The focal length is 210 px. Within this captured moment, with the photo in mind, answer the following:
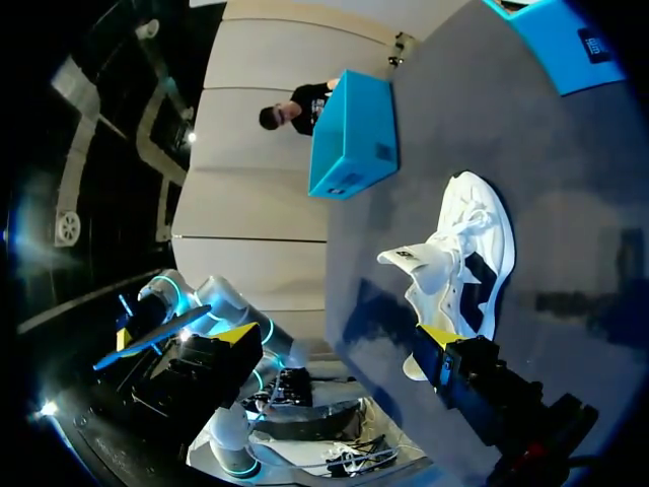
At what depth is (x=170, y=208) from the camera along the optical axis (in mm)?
4267

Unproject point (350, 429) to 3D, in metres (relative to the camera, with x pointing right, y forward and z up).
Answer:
(0.166, 2.164, -2.477)

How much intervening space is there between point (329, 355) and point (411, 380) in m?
1.84

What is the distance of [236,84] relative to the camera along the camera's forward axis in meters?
1.36

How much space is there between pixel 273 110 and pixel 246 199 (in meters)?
0.77

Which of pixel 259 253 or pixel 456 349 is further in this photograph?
pixel 259 253

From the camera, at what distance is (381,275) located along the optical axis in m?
0.55

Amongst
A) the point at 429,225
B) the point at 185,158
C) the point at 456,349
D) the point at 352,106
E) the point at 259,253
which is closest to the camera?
the point at 456,349

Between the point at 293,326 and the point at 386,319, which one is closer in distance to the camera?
the point at 386,319

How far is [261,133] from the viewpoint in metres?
1.63

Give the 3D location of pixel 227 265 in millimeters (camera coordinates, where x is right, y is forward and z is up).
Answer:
(-932, 1625, -131)

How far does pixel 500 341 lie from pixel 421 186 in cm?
32.4

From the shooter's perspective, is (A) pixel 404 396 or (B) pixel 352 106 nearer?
(A) pixel 404 396

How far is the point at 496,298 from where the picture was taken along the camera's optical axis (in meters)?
0.23

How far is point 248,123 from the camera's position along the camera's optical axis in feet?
5.11

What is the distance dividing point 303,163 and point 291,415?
2.77 m

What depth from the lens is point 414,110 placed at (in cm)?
39.6

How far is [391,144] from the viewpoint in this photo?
467mm

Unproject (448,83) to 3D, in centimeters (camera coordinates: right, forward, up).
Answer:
(21.6, 28.0, 32.5)

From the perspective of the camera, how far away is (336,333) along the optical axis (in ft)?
2.87

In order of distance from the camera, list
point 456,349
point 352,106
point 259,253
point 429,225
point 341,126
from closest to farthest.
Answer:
point 456,349
point 429,225
point 352,106
point 341,126
point 259,253

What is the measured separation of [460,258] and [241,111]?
2065 mm

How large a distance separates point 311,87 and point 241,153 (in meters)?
0.84
